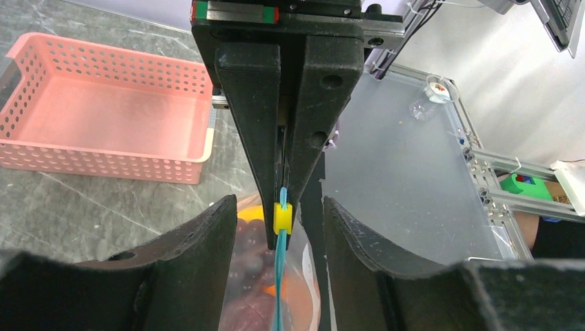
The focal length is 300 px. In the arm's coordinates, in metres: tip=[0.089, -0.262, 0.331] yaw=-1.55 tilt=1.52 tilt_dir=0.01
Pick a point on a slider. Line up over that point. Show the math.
Slider: pixel (281, 218)
Where the gripper would land: (279, 202)
Error right in the image ~ 0.003 m
Error up in the image ~ -0.007 m
Image right, in the arm's axes = (cos(yaw), sin(yaw)) = (cos(-1.55), sin(-1.55)) = (0.021, -1.000)
Image up, in the arm's axes = (-sin(yaw), cos(yaw)) = (1.000, 0.021)
Move = error right * image right + error up * image up = 0.003 * (0.021, -1.000) + (-0.007) * (1.000, 0.021) = (-0.007, -0.003) m
Target = tip + move = (0.089, -0.262) + (-0.007, -0.003) = (0.082, -0.265) m
Length of the move = sqrt((-0.007)**2 + (-0.003)**2) = 0.008 m
Lined up already (within 0.02 m)? 0.008 < 0.02, so yes
